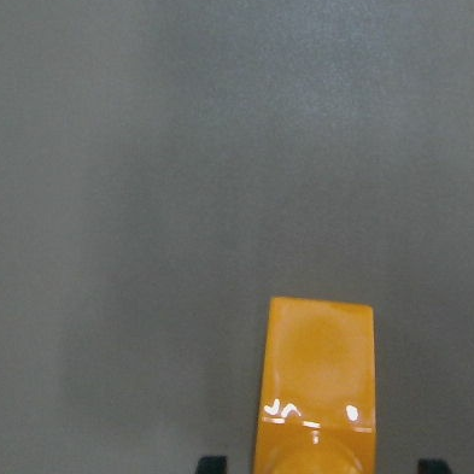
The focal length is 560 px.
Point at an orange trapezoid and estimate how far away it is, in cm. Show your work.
Position in the image: (314, 372)
Edge pixels: (261, 384), (376, 390)
Apparent size = √((376 - 261)² + (390 - 384)²) = 115 px
Physical size ≈ 3.2 cm
Depth = focal length · physical size / apparent size = 560 · 3.2 / 115 = 15.6 cm
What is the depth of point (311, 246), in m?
0.192
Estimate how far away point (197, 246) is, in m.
0.193
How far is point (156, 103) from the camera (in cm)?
20.4
